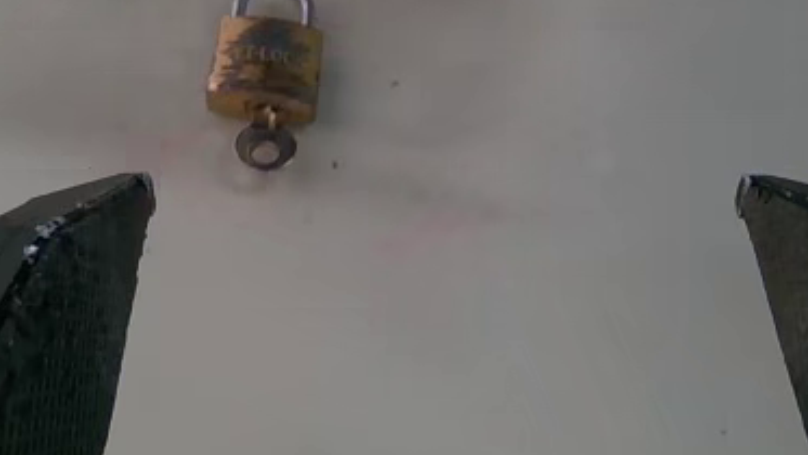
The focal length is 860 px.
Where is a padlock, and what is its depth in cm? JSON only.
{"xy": [265, 79], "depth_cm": 18.1}
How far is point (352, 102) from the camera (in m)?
0.187
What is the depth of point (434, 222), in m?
0.170
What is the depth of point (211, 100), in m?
0.178
